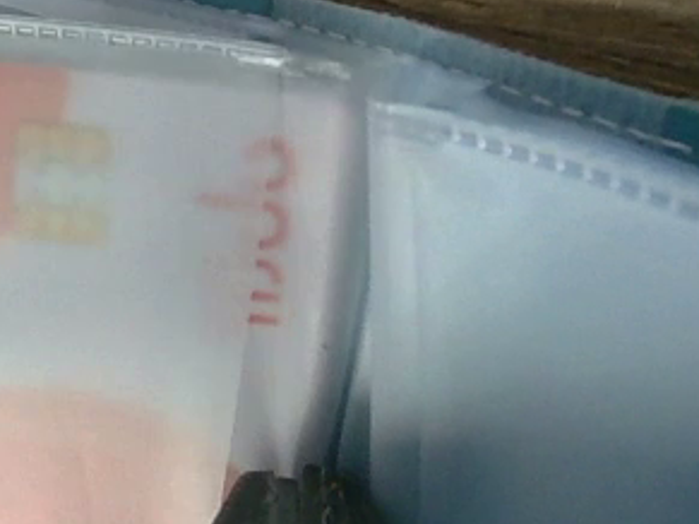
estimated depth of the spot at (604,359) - 74 millimeters.
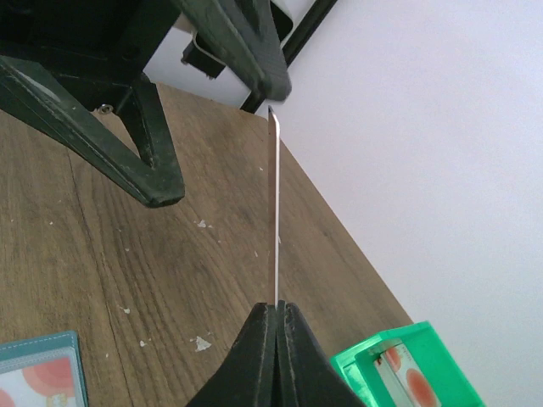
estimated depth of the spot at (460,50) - 582 millimeters.
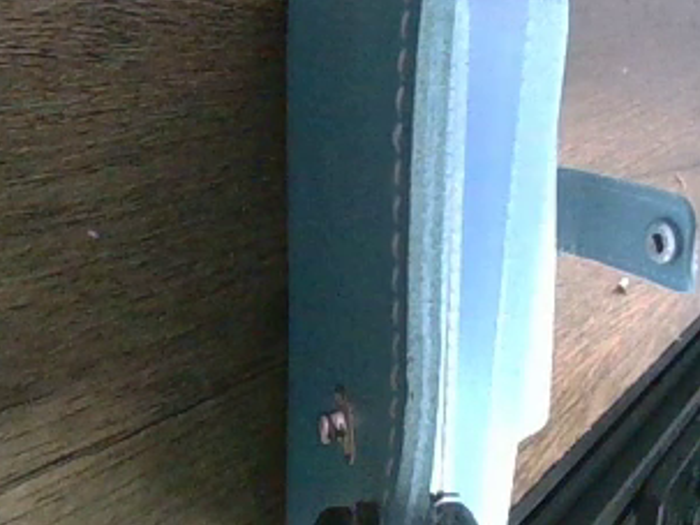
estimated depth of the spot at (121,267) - 122 millimeters.
